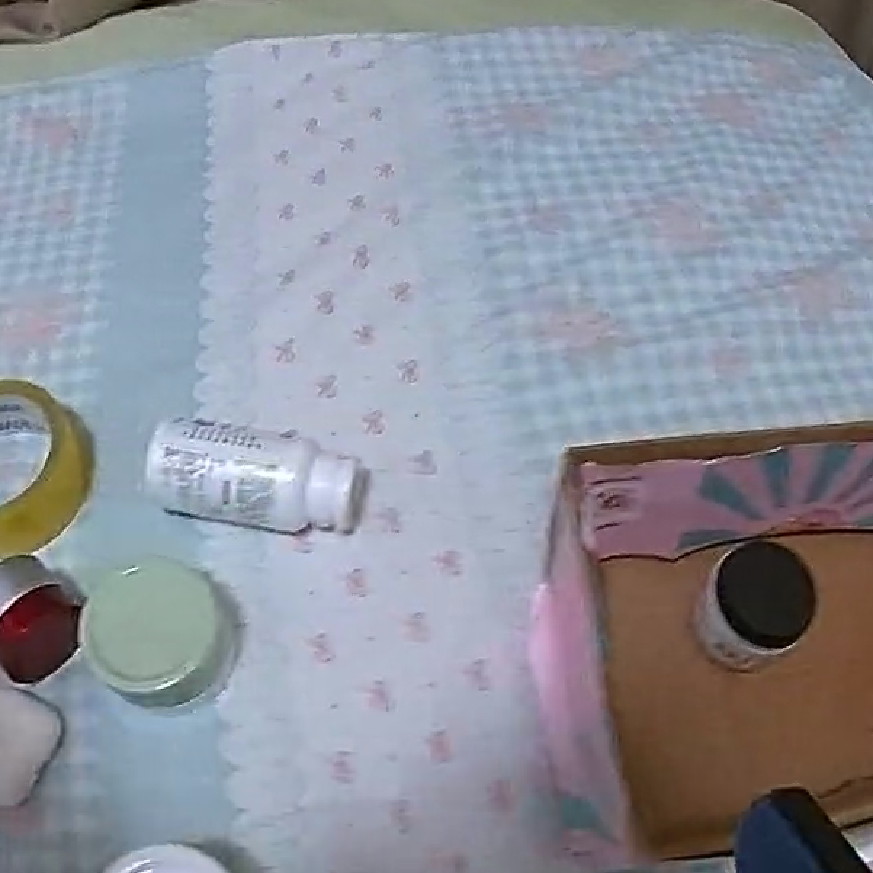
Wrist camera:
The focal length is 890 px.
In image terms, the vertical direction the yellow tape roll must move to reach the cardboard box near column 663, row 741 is down.
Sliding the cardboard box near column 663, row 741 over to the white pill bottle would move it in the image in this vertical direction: up.
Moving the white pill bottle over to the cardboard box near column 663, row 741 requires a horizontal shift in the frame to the right.
